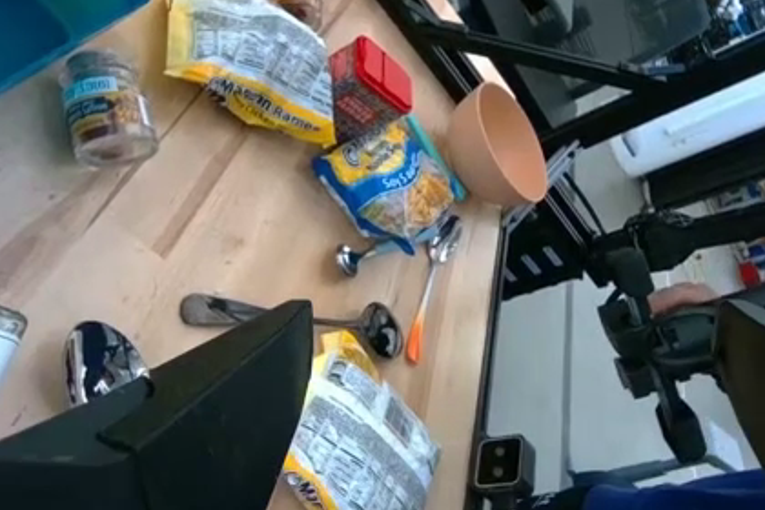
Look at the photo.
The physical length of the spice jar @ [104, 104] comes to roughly 6.4 cm.
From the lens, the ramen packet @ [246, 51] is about 40.3 cm away.
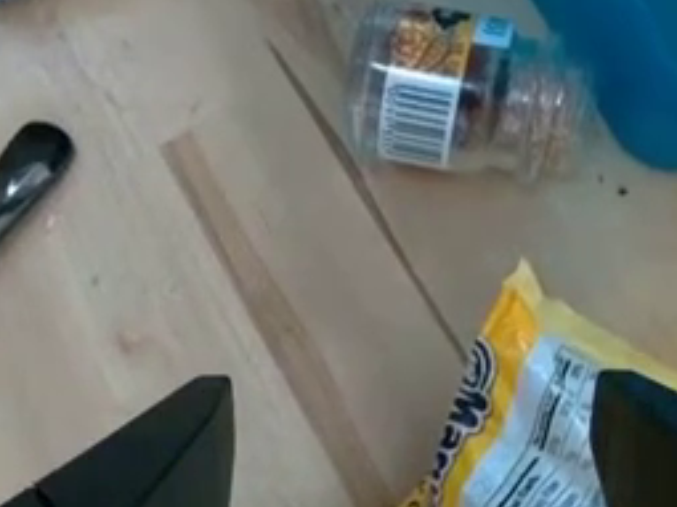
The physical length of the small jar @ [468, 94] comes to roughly 5.9 cm.
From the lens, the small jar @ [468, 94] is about 20.9 cm away.
